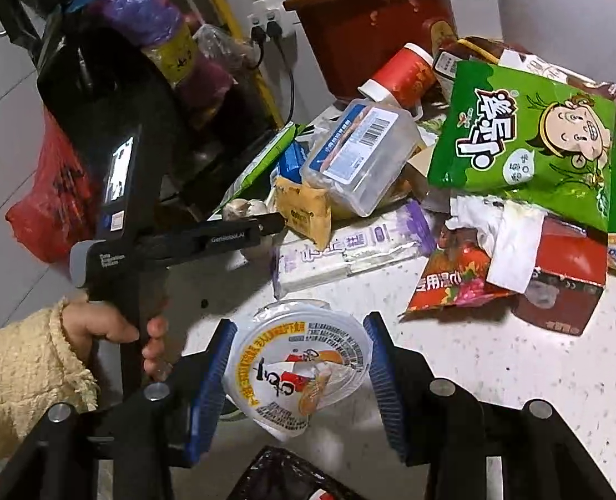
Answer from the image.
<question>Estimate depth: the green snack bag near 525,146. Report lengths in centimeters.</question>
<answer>17 centimeters</answer>
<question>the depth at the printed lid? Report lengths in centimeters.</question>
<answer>11 centimeters</answer>
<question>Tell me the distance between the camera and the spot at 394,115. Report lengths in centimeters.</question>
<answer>24 centimeters</answer>
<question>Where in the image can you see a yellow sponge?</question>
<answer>There isn't a yellow sponge in this view.</answer>
